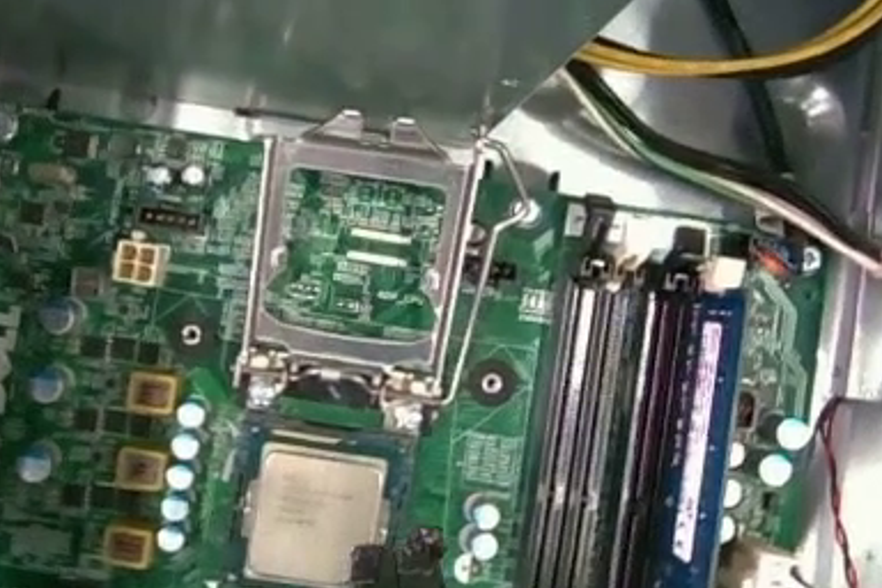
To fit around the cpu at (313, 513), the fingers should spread 1.3 inches.
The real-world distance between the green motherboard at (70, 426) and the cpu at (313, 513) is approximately 2.5 inches.
